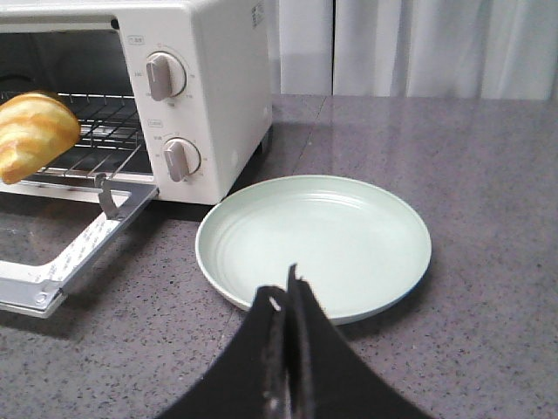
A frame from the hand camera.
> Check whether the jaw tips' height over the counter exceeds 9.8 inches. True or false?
false
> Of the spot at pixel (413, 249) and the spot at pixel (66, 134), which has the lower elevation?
the spot at pixel (413, 249)
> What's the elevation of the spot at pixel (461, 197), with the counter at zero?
~0.0 inches
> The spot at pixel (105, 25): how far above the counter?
~7.4 inches
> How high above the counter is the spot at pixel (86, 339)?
~0.0 inches
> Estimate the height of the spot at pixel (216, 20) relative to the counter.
~7.2 inches
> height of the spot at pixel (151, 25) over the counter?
~7.4 inches
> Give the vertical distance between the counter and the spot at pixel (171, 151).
~3.6 inches
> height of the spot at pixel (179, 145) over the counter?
~3.6 inches
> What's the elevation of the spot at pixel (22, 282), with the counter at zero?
~1.4 inches
